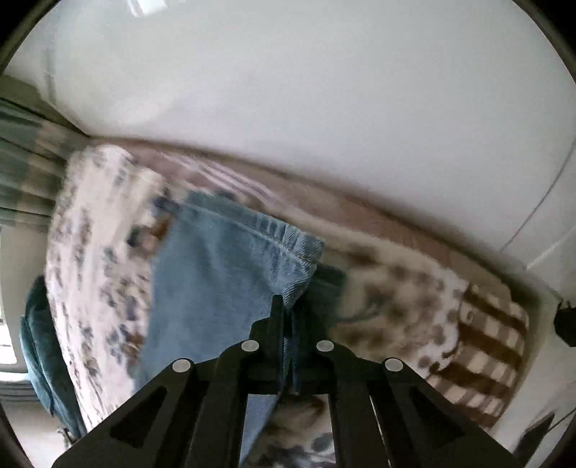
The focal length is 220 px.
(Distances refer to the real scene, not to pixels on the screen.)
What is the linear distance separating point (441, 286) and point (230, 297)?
0.18 metres

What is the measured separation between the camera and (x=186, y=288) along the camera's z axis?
0.652 feet

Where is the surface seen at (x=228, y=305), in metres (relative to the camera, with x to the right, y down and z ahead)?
(-0.049, 0.051, 0.176)

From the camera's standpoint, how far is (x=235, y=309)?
172 millimetres

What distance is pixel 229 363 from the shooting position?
0.07 meters

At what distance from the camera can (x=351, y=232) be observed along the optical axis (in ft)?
0.61

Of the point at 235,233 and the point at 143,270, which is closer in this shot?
the point at 235,233

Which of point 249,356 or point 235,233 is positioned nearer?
point 249,356

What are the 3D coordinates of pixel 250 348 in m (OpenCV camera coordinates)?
(-0.013, 0.039, 0.075)

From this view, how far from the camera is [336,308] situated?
0.539ft

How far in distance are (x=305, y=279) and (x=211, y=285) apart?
9.1 cm

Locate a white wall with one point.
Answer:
[306,90]

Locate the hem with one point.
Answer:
(288, 241)

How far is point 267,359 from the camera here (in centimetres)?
7.4

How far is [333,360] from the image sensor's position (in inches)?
2.70

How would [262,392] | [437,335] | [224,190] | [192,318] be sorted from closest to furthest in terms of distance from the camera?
[262,392] < [437,335] < [192,318] < [224,190]

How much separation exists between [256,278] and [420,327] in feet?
0.45

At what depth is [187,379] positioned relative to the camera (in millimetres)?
57

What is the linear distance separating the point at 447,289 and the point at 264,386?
16.0 cm
